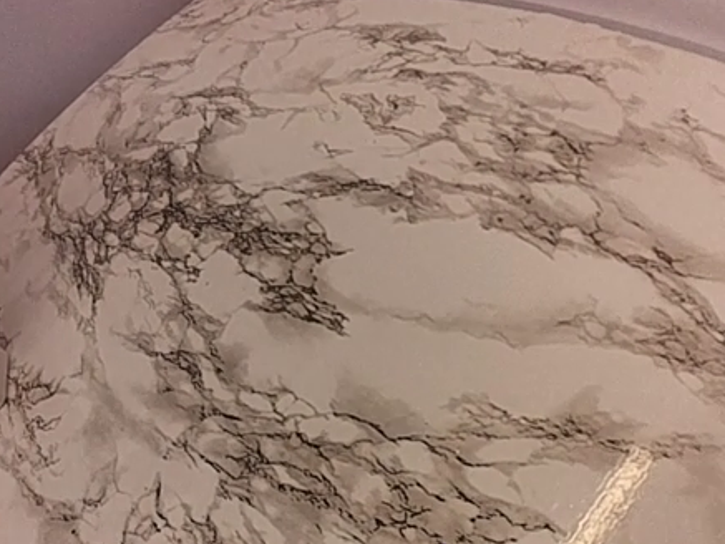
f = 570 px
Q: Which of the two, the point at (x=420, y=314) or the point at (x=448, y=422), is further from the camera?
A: The point at (x=420, y=314).
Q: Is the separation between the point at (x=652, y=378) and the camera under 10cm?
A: No.
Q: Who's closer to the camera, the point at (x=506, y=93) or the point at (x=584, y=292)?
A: The point at (x=584, y=292).
